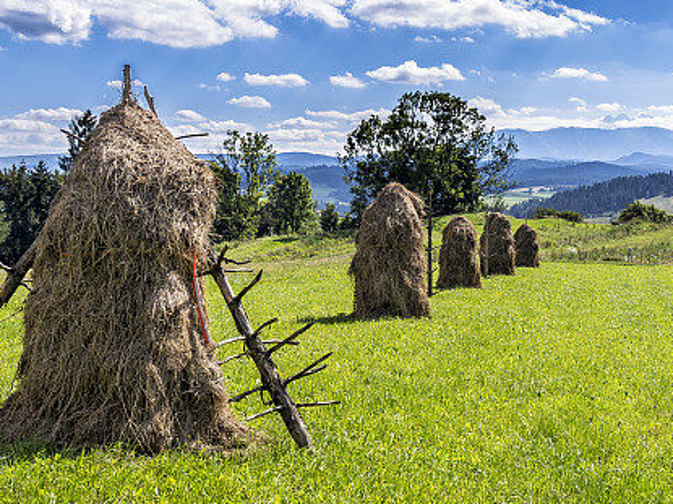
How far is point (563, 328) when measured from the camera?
1865 cm

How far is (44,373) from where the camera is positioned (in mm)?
8887

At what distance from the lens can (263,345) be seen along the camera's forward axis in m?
8.89

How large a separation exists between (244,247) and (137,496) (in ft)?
232

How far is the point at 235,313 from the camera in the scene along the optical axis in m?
8.79

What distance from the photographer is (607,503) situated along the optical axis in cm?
672

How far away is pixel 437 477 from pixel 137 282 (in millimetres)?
4791

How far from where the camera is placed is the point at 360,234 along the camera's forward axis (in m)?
22.3

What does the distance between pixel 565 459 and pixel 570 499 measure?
1.40 metres

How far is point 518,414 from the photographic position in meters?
10.1

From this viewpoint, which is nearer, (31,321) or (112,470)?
(112,470)

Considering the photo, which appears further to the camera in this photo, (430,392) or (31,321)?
(430,392)

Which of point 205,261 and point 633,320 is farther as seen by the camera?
point 633,320

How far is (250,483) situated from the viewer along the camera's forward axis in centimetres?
738

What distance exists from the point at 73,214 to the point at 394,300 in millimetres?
13567

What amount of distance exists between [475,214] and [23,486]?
73.2 meters

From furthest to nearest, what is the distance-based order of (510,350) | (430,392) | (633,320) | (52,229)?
(633,320) > (510,350) > (430,392) > (52,229)

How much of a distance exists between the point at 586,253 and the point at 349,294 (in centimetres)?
4377

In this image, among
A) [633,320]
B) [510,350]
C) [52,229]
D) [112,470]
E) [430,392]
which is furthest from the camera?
[633,320]

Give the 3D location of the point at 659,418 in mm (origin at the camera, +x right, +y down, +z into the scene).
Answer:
(5723, 2984, 9795)

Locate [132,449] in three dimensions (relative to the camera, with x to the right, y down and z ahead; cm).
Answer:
(-255, 257, 833)

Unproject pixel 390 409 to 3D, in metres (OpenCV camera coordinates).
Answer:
(0.98, 2.77, 10.50)

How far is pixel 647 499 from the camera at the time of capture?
22.1ft
